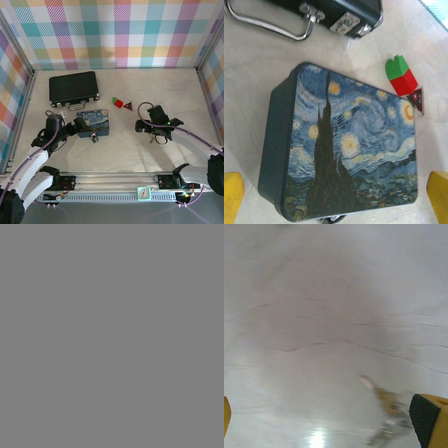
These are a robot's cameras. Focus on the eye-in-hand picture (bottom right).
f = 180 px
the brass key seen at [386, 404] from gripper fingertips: 8.7 centimetres
